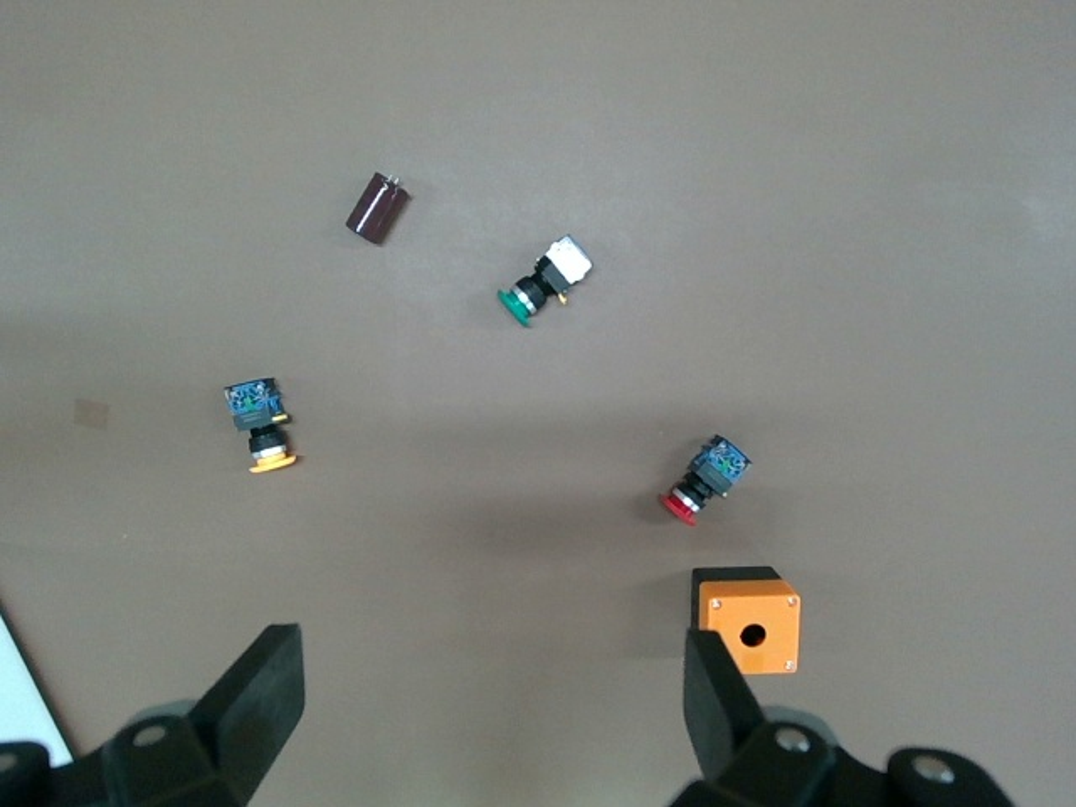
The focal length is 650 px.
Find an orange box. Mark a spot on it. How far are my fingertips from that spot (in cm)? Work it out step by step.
Where the fingertips would meet: pixel (499, 643), depth ≈ 16.4 cm
Orange box: pixel (745, 604), depth ≈ 54.5 cm
Ahead = object depth - fingertip depth = 54.5 - 16.4 = 38.1 cm
Right of the fingertips ≈ 18.1 cm
Down from the fingertips ≈ 10.7 cm
Total distance = √(ahead² + right² + down²) = √(38.1² + 18.1² + 10.7²) = 43.5 cm
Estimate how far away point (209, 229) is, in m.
0.554
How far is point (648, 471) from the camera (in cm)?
58.7
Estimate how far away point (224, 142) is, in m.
0.543
